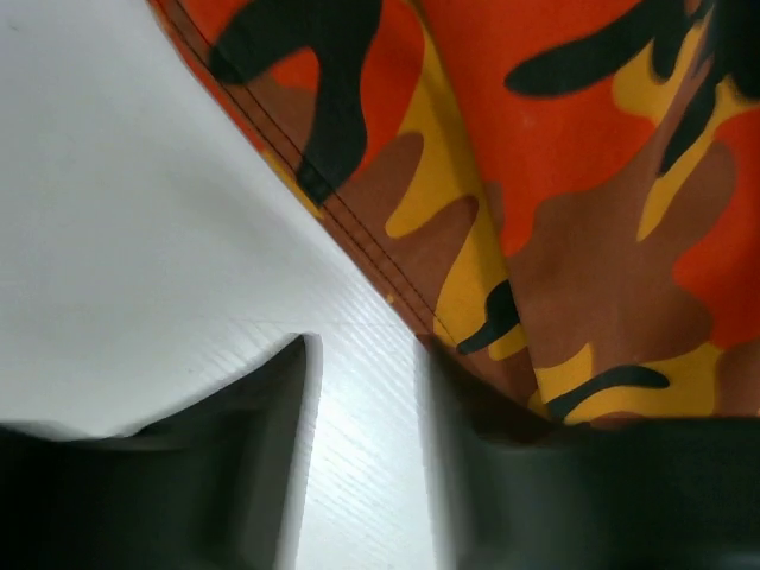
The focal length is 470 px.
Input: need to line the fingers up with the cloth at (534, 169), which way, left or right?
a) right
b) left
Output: a
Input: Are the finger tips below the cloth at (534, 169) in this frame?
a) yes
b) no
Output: a
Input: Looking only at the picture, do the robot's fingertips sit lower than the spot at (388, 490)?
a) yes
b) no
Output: b
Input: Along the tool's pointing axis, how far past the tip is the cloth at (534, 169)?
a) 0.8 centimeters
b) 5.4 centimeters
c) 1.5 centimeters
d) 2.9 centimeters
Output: b
